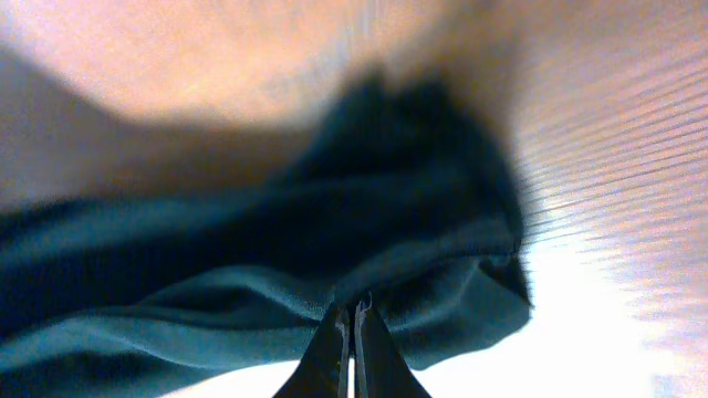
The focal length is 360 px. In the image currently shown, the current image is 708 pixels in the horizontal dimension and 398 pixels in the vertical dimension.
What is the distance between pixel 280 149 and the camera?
20.0 cm

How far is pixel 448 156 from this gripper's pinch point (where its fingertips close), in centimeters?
10.6

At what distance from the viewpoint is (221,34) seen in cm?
18.5

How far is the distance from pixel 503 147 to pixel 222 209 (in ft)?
0.531

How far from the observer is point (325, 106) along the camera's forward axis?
0.183 m

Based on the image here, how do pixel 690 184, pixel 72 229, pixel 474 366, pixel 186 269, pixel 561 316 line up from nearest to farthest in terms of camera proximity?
pixel 690 184
pixel 561 316
pixel 474 366
pixel 186 269
pixel 72 229

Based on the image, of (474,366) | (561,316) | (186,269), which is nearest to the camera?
(561,316)

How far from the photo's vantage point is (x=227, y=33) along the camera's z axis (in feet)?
0.604

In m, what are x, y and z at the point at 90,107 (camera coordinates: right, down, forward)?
(-0.169, -0.058, 0.230)

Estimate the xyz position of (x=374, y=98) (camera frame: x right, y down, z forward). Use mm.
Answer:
(12, -48, 174)

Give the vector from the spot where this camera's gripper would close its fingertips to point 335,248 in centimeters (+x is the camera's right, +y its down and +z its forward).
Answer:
(-0.8, -0.7, 10.2)

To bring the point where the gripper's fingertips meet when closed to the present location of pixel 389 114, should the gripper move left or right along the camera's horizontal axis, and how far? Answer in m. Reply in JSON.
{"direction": "right", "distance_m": 0.019}

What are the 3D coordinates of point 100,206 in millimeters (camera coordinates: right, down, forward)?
(-179, 6, 254)

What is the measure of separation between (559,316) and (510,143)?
9.8 cm

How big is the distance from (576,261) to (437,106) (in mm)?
102

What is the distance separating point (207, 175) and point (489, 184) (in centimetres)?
16.3

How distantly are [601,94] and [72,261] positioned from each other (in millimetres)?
343

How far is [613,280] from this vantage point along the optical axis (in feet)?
0.567

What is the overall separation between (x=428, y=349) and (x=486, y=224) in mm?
85

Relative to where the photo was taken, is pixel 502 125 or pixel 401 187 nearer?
pixel 502 125

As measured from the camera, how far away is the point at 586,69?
5.69 inches

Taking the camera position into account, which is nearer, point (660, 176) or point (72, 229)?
point (660, 176)

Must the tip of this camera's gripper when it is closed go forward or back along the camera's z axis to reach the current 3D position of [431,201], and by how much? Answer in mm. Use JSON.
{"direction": "forward", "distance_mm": 85}

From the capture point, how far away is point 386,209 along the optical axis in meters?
0.187

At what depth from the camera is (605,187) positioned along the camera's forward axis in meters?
0.159

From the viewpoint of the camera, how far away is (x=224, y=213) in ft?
0.722

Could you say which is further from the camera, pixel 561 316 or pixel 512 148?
pixel 561 316
